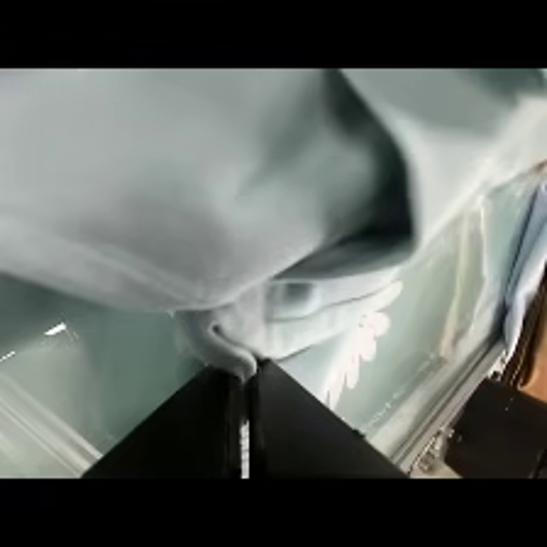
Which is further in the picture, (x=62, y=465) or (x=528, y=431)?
(x=528, y=431)

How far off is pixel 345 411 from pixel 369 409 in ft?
0.12

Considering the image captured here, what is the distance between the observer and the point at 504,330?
1.851ft

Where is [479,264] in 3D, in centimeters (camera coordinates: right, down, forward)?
(17.2, -1.4, 44.7)

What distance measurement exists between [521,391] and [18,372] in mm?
482

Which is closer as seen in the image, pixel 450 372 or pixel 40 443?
pixel 40 443

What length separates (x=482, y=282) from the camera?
469 millimetres

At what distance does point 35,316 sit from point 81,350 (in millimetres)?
21

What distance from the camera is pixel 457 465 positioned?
1.686ft

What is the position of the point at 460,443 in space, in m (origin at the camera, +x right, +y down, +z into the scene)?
(0.179, 0.140, 0.511)

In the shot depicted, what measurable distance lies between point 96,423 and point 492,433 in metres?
0.41

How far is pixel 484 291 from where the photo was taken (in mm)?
485

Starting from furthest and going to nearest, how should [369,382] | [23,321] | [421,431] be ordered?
[421,431], [369,382], [23,321]

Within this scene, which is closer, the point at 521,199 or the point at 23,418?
the point at 23,418

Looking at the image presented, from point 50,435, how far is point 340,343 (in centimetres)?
17.0

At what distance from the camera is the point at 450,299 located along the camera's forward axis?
42.1cm

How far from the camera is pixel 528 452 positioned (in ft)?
1.56

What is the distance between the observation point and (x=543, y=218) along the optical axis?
20.31 inches

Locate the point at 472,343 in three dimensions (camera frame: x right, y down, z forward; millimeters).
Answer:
(190, 53, 513)

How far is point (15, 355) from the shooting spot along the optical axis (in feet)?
0.49

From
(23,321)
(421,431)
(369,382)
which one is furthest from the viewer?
(421,431)

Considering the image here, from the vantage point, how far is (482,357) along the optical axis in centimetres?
54.8

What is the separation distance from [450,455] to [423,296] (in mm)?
213
